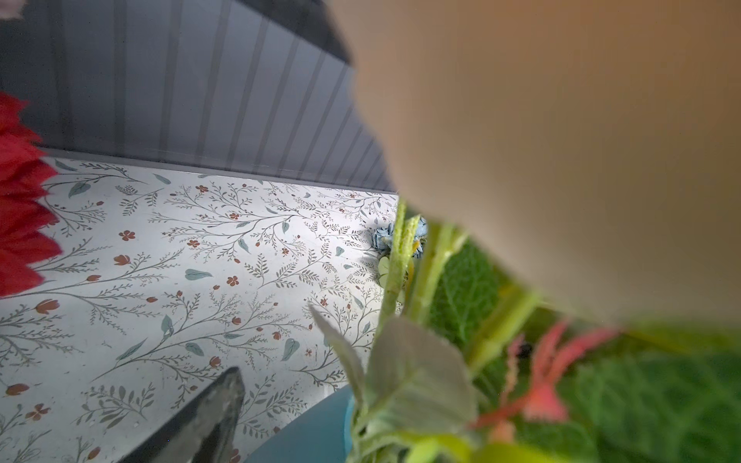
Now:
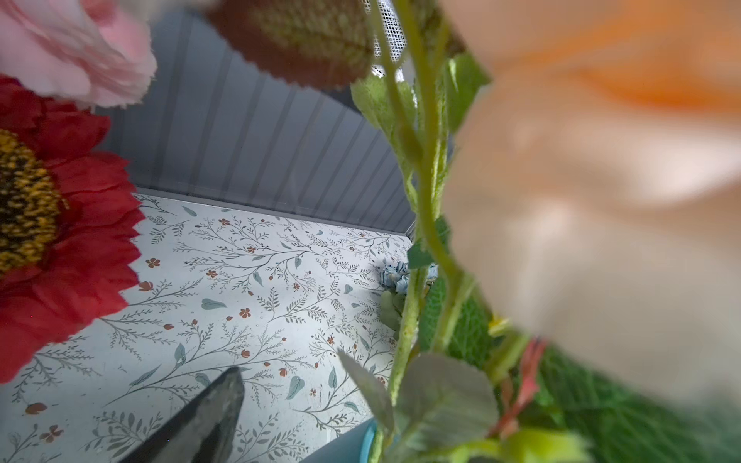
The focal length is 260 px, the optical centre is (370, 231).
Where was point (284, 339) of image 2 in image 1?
[275, 304]
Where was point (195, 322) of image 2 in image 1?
[180, 293]
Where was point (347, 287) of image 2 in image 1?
[339, 249]
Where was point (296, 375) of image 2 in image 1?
[290, 337]
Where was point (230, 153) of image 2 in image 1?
[199, 112]
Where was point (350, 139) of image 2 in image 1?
[332, 90]
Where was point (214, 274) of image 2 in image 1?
[196, 244]
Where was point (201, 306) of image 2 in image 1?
[185, 277]
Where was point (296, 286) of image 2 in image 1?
[285, 251]
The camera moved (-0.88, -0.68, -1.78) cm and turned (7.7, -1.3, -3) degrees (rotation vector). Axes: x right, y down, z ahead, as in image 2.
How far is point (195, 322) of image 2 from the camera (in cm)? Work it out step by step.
Same point in image 1: (180, 293)
Lens distortion: small
With the camera's turn undone = (180, 293) rotated by (-7.7, 1.3, 3) degrees = (178, 320)
Shift in x = 178 - 195 = -17 px
Pixels from centre = 178 - 370 = -192 px
Depth = (focal length · move right - pixels from centre · move ahead) / shift = (260 · (-0.88) - (-192) · (-1.78)) / (-17) = (-228.8 - 341.76) / (-17) = -570.56 / (-17) = 33.6 cm
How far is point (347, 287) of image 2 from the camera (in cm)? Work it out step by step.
Same point in image 1: (339, 249)
Lens distortion: small
With the camera's turn undone = (339, 249) rotated by (-7.7, 1.3, 3) degrees = (343, 283)
Shift in x = 343 - 347 = -4 px, too small to triangulate
Depth by eye ≈ 56.4 cm
